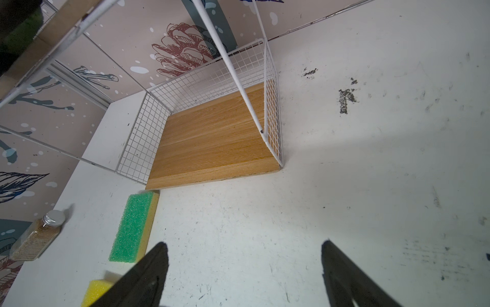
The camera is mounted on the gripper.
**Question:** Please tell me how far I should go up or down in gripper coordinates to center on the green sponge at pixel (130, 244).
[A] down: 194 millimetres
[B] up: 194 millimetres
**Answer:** A

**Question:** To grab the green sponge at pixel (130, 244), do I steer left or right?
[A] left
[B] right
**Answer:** A

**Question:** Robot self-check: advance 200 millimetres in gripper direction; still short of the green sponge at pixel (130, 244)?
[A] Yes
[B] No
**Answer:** B

